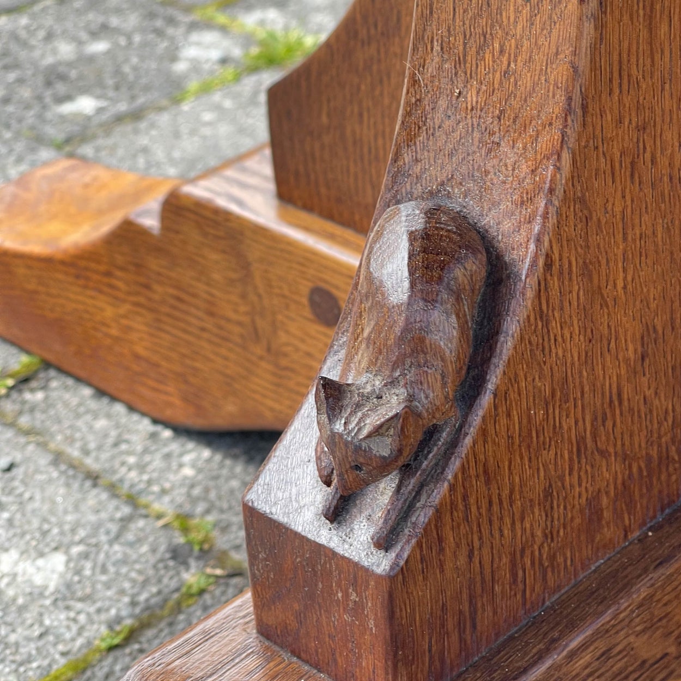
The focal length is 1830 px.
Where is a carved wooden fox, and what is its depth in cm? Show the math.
Pixel: (400, 351)
Endpoints: (334, 518), (445, 207)
Size in the image = sqrt((445 - 334)^2 + (518 - 207)^2) = 330 px
Actual size ≈ 11.5 cm
Distance from the camera = focal length * actual size / size in the image = 1830 * 11.5 / 330 = 63.8 cm
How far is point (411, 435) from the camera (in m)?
0.621
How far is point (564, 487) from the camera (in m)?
0.684
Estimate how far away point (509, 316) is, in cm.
64.7
